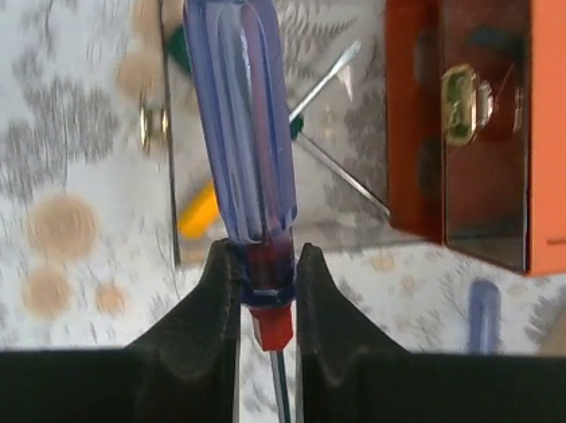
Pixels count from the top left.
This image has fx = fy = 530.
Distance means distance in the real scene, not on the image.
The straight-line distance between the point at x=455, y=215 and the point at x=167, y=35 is 0.206 m.
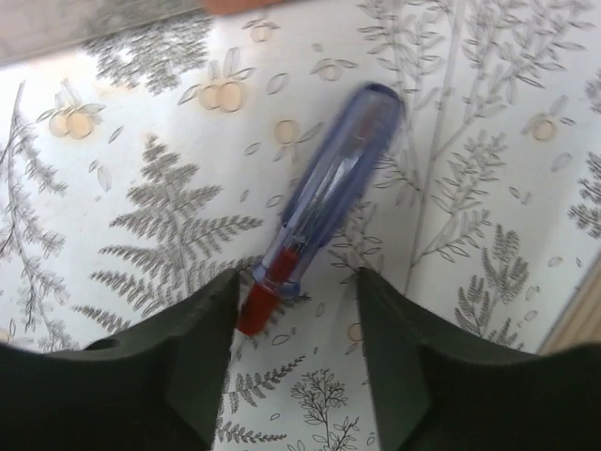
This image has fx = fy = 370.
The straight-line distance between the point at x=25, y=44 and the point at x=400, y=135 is 0.143 m.
